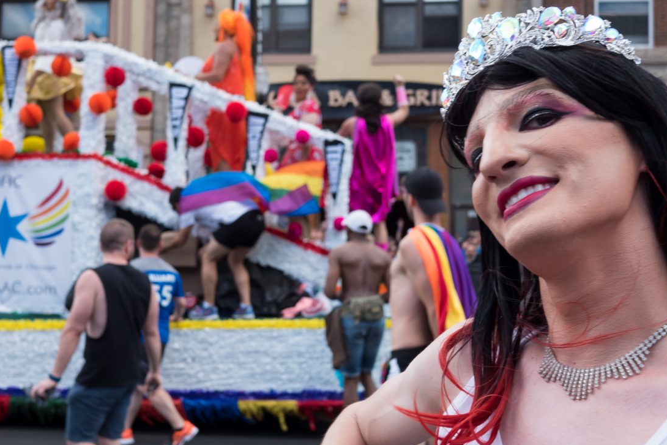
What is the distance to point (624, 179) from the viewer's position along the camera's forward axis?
4.08ft

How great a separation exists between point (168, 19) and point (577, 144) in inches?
663

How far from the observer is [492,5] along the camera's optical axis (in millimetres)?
16894

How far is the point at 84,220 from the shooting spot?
8289 mm

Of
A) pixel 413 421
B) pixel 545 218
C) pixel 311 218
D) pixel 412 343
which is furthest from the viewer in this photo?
pixel 311 218

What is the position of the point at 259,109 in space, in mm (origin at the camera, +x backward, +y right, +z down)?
(-8765, -717, -1101)

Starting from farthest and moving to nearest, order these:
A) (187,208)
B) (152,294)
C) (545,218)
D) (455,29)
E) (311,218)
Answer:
(455,29)
(311,218)
(187,208)
(152,294)
(545,218)

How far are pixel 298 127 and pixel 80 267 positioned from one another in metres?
2.51

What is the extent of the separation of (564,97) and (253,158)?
300 inches

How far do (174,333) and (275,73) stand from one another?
33.8 ft

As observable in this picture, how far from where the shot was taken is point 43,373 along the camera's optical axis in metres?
7.92

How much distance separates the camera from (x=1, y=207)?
27.8 ft

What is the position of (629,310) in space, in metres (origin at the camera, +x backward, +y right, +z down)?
(-1.25, 0.42, 0.12)

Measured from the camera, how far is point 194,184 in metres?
8.13

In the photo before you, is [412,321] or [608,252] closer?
[608,252]

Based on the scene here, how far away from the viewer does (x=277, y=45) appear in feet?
58.4

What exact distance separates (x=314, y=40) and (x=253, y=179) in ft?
31.4

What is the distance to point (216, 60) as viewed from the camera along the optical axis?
925cm

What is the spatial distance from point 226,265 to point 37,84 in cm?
286

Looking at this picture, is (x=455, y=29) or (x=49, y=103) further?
(x=455, y=29)

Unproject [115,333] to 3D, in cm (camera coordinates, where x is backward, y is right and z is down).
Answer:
(-529, -128, 65)

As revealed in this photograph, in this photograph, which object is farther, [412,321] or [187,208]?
[187,208]

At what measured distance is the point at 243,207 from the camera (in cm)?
804
